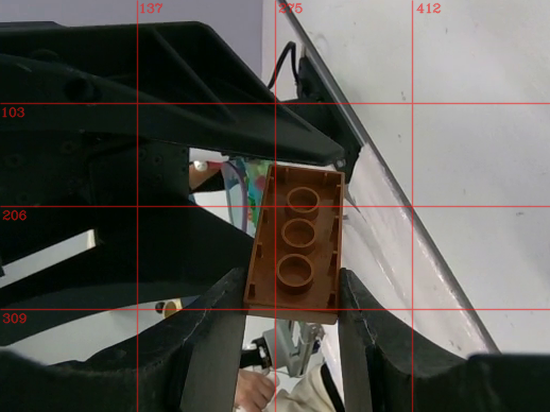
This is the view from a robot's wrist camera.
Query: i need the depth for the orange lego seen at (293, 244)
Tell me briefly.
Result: The depth is 15.2 cm.
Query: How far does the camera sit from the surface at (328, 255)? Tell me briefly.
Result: Roughly 15.5 cm.
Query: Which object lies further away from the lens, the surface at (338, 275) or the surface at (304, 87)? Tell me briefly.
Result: the surface at (304, 87)
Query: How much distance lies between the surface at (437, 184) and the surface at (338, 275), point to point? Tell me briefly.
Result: Close to 26.3 cm.
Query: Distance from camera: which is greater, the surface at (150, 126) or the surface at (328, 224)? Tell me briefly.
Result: I'd go with the surface at (328, 224).
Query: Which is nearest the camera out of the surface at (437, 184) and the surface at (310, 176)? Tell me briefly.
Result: The surface at (310, 176) is the nearer one.
